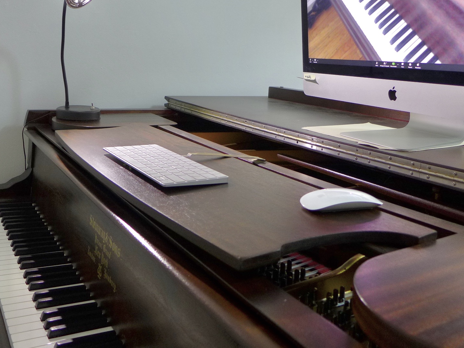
Operator: Is the black gooseneck desk lamp seen at (75,0) in front of the imac aluminum stand seen at (415,135), as seen from the camera?
1: No 2: Yes
Robot: 1
Operator: what is distance of point (293,20) to the camera
1: 1.43 metres 2: 3.86 metres 3: 0.87 metres 4: 2.35 metres
Robot: 4
Operator: Point (266,72) vs point (421,10), which is nearer the lens?
1: point (266,72) 2: point (421,10)
Robot: 2
